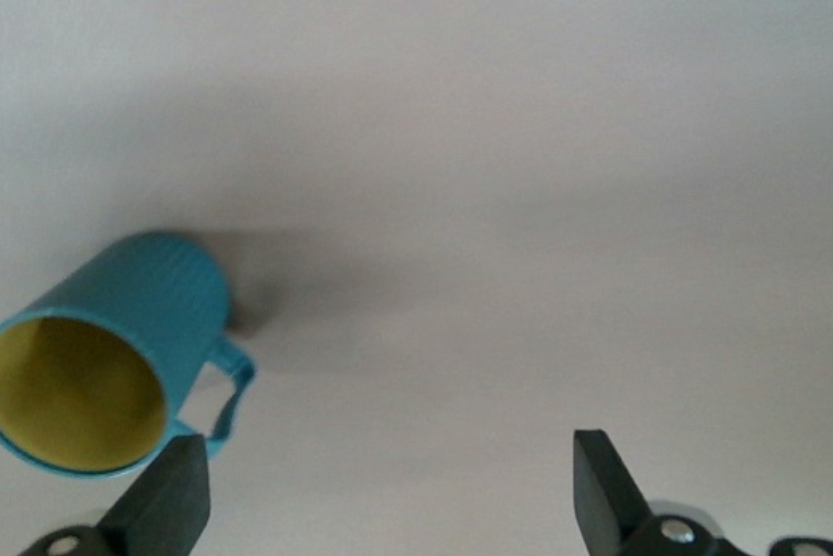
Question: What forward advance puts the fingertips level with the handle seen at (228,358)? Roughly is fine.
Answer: ~6 inches

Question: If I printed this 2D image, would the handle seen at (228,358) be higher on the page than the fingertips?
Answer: yes

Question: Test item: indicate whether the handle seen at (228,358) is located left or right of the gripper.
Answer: left

